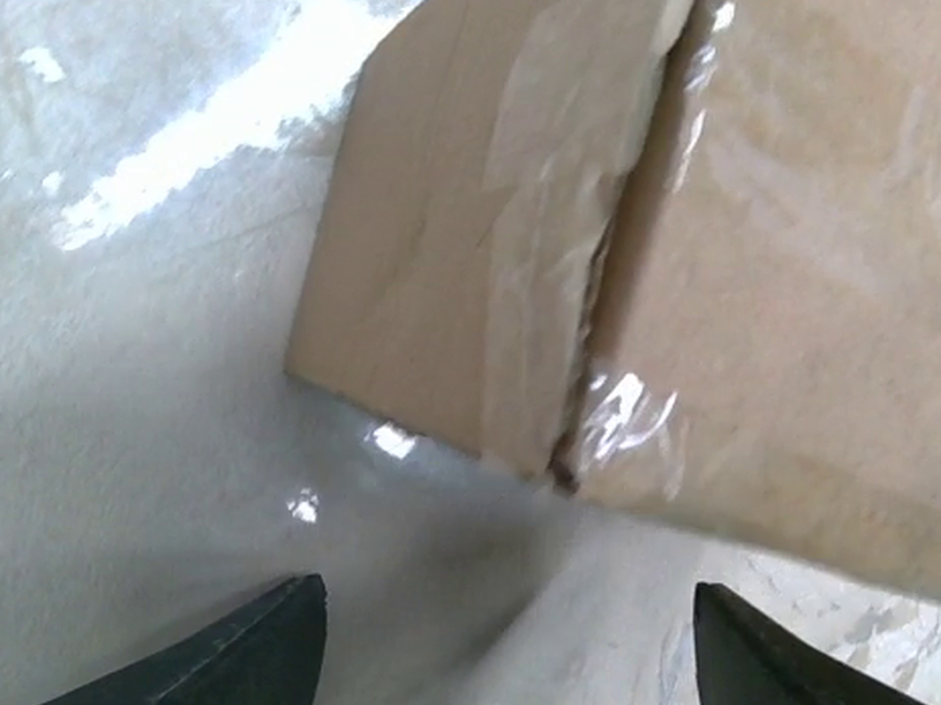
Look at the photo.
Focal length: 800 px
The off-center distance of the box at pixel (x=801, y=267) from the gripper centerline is 1.1 in to the right.
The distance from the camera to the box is 2.5 in.
